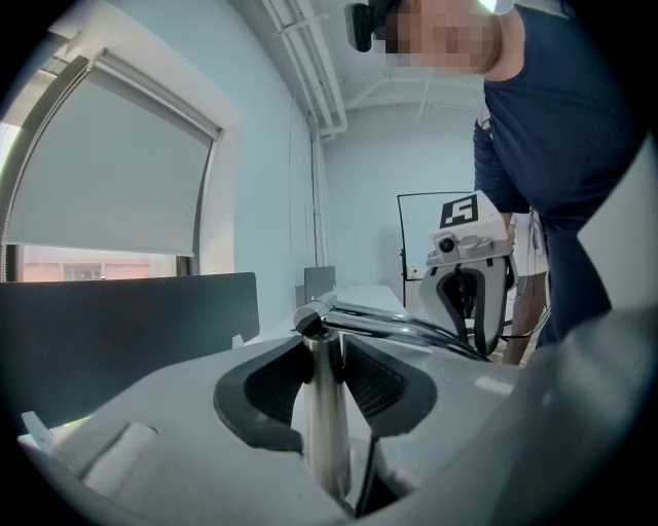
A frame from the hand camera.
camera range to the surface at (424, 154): 5.8 feet
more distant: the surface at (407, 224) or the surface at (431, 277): the surface at (407, 224)
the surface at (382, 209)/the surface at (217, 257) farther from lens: the surface at (382, 209)
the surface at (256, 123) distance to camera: 2.2 feet
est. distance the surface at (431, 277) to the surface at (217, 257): 2.3 feet
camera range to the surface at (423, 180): 5.8 feet
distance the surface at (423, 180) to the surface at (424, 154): 1.5 feet
